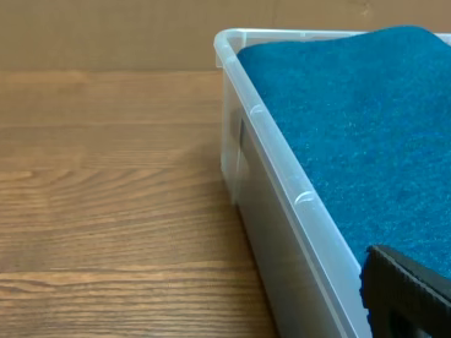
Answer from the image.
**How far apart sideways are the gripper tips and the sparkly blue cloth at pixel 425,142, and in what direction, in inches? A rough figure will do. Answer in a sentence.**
Centering the tool tip on the sparkly blue cloth at pixel 425,142 calls for a sideways translation of 6 inches to the right.

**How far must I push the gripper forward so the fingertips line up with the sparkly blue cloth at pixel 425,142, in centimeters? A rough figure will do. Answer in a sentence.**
In the gripper's forward direction, the gap from the tips to the sparkly blue cloth at pixel 425,142 measures 13 centimeters.

